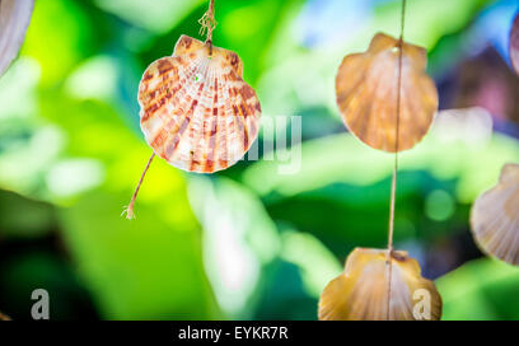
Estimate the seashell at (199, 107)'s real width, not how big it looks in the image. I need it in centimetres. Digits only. 4.4
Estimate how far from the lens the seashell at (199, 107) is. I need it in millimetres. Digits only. 254
